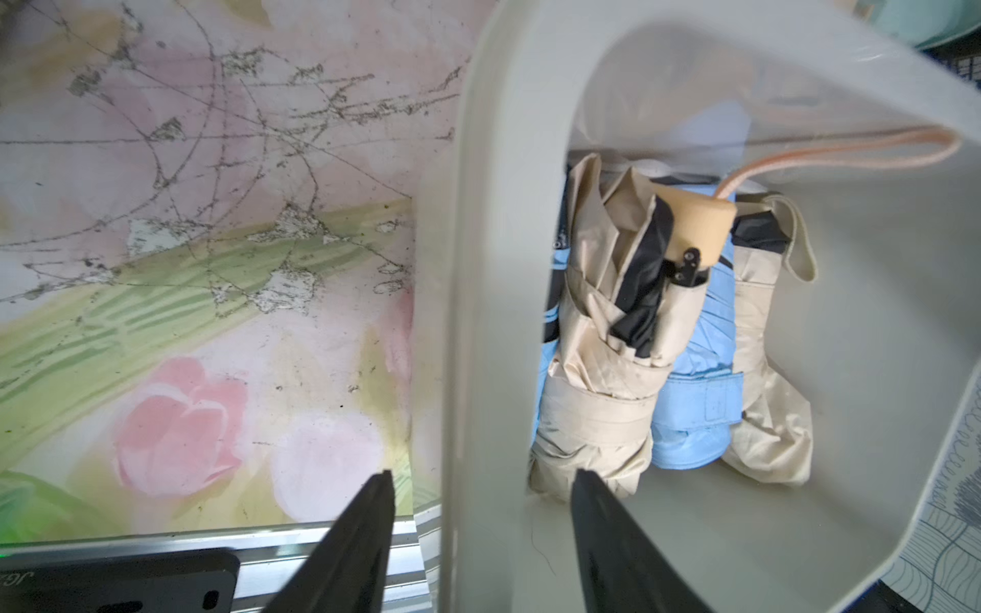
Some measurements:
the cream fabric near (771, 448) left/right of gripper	Right
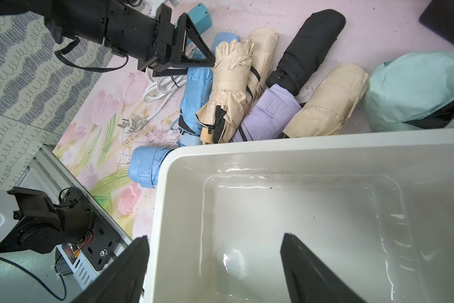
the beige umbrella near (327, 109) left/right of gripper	Right
